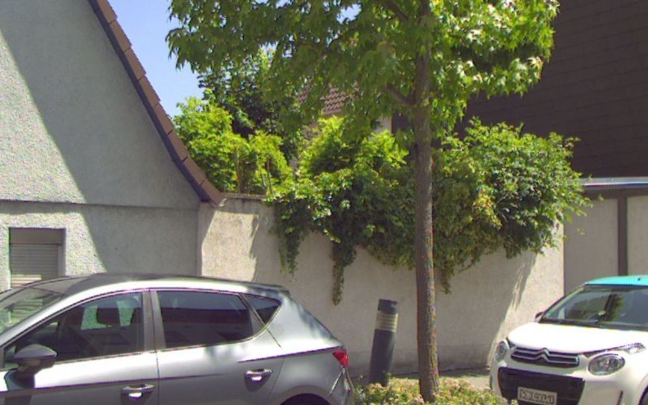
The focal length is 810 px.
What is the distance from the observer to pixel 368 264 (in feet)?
37.6

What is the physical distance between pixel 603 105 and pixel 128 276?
11213mm

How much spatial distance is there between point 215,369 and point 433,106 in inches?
159

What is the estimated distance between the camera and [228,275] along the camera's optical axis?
9.98 metres

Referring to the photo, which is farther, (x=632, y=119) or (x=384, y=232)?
(x=632, y=119)

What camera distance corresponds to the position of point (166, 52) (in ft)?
21.0

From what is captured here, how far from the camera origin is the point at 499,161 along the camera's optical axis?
1221 centimetres

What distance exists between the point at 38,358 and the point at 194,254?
5670mm

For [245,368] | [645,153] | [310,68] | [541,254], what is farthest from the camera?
[645,153]

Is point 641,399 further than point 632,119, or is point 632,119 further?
point 632,119

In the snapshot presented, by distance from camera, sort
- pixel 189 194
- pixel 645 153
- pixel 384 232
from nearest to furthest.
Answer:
pixel 189 194, pixel 384 232, pixel 645 153

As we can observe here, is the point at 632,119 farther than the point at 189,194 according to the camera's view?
Yes

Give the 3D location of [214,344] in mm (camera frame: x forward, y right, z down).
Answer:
(5110, -709, 878)

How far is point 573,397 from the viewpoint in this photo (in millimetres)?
7530

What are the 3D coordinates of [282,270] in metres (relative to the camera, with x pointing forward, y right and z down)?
(10.52, -0.56, 0.85)

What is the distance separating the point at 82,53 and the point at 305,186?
3342mm

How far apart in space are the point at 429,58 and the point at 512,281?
21.2 feet

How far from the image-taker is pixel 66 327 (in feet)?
19.3

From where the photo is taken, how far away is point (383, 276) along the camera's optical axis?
38.2 feet

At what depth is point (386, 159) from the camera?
12900 millimetres

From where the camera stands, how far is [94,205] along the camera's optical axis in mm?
9004

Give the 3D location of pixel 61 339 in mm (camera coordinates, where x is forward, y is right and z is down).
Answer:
(5789, -1963, 991)

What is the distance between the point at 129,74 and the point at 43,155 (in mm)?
1336
